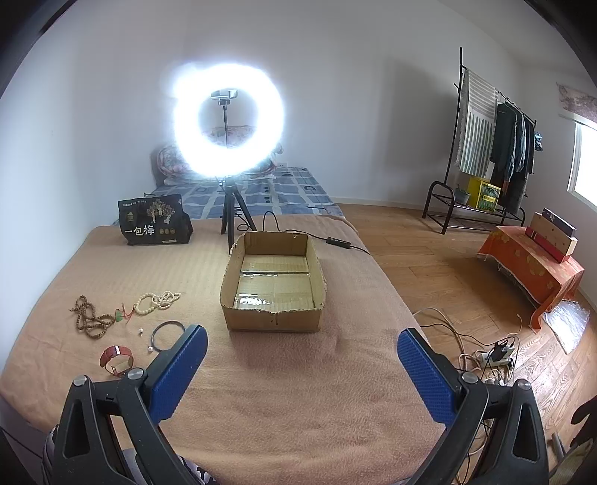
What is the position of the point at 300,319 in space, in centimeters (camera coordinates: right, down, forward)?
(0.0, 9.3, 35.2)

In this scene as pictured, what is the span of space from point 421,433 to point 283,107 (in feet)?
6.242

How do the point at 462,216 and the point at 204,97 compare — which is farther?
the point at 462,216

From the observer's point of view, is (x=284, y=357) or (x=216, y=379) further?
(x=284, y=357)

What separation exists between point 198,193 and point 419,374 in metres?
1.182

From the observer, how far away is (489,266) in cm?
124.4

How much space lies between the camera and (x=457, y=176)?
163.8 centimetres

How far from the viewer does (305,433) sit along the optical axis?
0.234m

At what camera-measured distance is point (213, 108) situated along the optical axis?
1.332 m

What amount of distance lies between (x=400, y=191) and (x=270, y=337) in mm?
2042

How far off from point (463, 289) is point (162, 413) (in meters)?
1.358

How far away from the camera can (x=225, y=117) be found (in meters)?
0.454

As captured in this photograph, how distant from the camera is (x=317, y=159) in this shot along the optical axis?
174.1cm

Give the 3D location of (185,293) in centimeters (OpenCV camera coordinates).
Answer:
(-24.2, 7.2, 43.8)

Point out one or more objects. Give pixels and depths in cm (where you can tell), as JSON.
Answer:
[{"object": "power strip", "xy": [496, 356]}, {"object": "watch", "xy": [116, 359]}, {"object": "clothes rack", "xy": [492, 141]}, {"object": "bangle", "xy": [168, 335]}, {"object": "box", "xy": [274, 278], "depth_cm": 49.5}]

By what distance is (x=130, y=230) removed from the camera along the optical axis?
55.8 centimetres

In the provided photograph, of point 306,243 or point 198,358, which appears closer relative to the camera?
point 198,358

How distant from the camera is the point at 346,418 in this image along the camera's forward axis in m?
0.254
